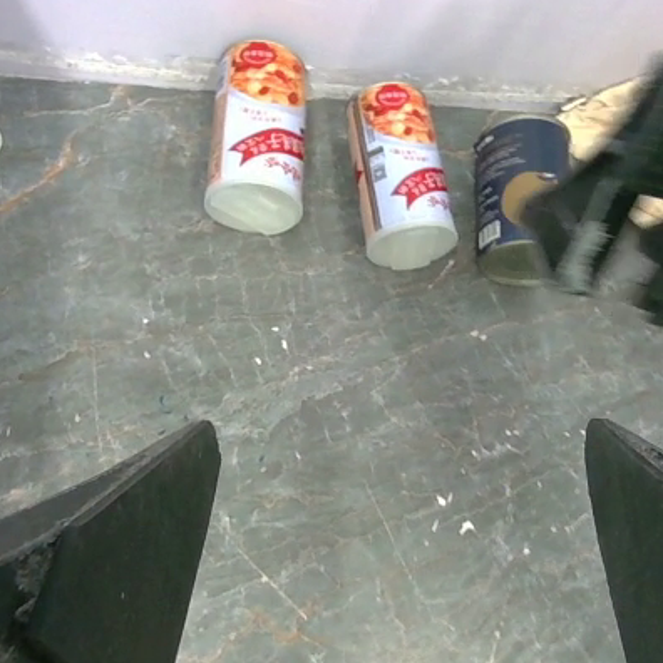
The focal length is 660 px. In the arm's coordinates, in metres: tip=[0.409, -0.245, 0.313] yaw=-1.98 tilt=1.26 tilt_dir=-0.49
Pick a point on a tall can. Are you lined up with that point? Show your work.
Tall can: pixel (258, 116)
Where the gripper would land if lowered straight down: (291, 546)
Error right in the picture ≈ -0.043 m
Error up in the picture ≈ 0.271 m
Picture right, in the arm's axes = (cos(yaw), sin(yaw)) = (cos(-1.98), sin(-1.98)) = (-0.398, -0.917)
Picture up, in the arm's axes = (-sin(yaw), cos(yaw)) = (0.917, -0.398)
Move = error right * picture right + error up * picture up = -0.043 * (-0.398, -0.917) + 0.271 * (0.917, -0.398) = (0.266, -0.068) m
New position = tip + move = (0.409, -0.245) + (0.266, -0.068) = (0.675, -0.313) m
Distance to move = sqrt(0.266^2 + (-0.068)^2) = 0.275 m
Lined up (within 0.02 m)? 0.275 >= 0.02, so no
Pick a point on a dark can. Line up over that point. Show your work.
Dark can: pixel (523, 151)
Where the gripper would land if lowered straight down: (291, 546)
Error right in the picture ≈ 0.146 m
Error up in the picture ≈ 0.274 m
Picture right, in the arm's axes = (cos(yaw), sin(yaw)) = (cos(-1.98), sin(-1.98)) = (-0.398, -0.917)
Picture up, in the arm's axes = (-sin(yaw), cos(yaw)) = (0.917, -0.398)
Move = error right * picture right + error up * picture up = 0.146 * (-0.398, -0.917) + 0.274 * (0.917, -0.398) = (0.193, -0.243) m
New position = tip + move = (0.409, -0.245) + (0.193, -0.243) = (0.602, -0.488) m
Distance to move = sqrt(0.193^2 + (-0.243)^2) = 0.310 m
Lined up before the move (within 0.02 m)? 0.310 >= 0.02, so no
